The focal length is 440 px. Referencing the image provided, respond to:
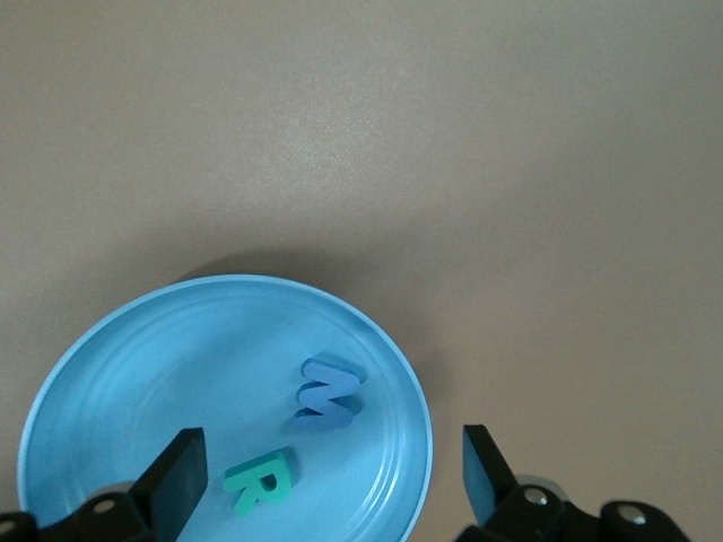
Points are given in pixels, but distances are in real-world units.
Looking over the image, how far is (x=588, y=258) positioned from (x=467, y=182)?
0.296 feet

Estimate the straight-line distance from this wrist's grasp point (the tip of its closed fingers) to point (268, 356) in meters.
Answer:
0.08

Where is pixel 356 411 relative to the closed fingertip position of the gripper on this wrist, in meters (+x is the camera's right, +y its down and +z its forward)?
(0.007, 0.018, 0.080)

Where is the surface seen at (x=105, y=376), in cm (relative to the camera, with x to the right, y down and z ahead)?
(-12.8, 5.2, 21.5)

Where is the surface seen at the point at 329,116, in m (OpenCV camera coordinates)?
(-0.018, -0.081, 0.226)

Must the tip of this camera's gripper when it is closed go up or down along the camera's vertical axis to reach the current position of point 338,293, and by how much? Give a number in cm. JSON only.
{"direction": "up", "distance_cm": 4.9}

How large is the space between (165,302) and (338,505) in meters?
0.15

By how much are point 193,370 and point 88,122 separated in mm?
132

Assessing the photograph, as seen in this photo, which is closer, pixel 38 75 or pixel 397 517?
pixel 38 75

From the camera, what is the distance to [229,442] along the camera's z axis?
0.772 feet

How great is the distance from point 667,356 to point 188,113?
1.054ft

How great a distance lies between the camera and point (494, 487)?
11.3 centimetres

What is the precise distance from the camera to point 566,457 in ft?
0.92

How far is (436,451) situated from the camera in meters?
0.26

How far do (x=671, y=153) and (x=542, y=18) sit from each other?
113 mm

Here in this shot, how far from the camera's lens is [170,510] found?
12.1 cm

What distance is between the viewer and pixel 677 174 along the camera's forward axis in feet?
0.87

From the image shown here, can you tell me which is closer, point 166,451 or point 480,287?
point 166,451

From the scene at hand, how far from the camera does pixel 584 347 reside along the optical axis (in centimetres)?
27.1

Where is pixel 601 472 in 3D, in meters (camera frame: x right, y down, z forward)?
(0.157, 0.132, 0.286)

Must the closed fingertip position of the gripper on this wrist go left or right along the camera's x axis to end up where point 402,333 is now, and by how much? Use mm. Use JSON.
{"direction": "right", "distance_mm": 33}

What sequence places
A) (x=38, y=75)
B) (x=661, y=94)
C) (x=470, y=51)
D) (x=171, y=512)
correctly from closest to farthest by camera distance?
1. (x=171, y=512)
2. (x=38, y=75)
3. (x=470, y=51)
4. (x=661, y=94)

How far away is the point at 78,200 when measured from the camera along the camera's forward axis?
0.21 metres

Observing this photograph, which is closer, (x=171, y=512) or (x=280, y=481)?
(x=171, y=512)

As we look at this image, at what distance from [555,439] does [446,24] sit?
0.836 ft

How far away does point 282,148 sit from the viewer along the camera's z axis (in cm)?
22.4

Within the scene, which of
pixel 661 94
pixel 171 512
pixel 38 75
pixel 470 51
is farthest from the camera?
pixel 661 94
